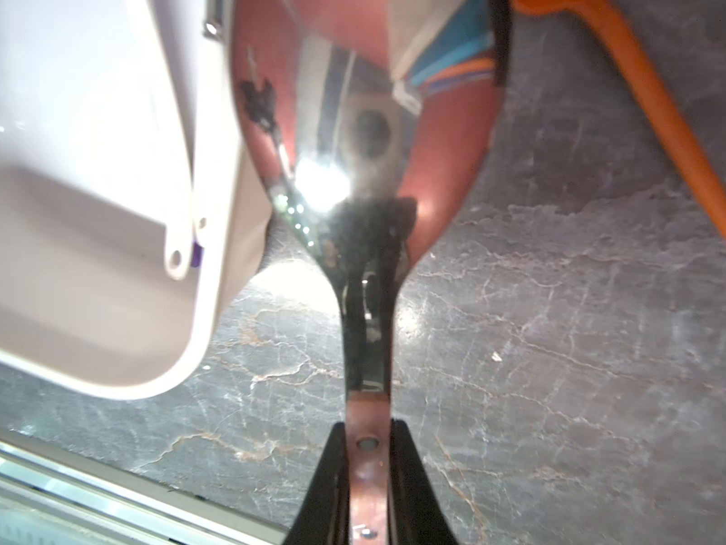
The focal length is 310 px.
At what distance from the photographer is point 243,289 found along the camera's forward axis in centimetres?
17.0

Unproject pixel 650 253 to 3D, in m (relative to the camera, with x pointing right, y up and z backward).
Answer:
(0.128, 0.008, -0.134)

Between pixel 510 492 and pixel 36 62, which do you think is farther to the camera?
pixel 510 492

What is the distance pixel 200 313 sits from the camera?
0.10 metres

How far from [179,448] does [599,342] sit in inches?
10.85

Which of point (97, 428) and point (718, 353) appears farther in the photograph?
point (97, 428)

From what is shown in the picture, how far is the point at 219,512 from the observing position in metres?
0.24

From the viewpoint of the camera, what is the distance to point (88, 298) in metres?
0.15

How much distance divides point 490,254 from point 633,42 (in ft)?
0.28

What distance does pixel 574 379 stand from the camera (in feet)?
0.53

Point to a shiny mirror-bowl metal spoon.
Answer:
(363, 132)

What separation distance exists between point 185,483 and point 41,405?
117 millimetres

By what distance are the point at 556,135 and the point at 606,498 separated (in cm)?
20.3

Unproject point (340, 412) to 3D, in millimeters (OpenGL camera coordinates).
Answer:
(-14, -80, -190)

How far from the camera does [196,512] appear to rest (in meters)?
0.25

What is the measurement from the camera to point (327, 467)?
0.08m

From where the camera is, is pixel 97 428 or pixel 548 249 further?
pixel 97 428

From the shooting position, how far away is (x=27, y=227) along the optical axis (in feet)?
0.51
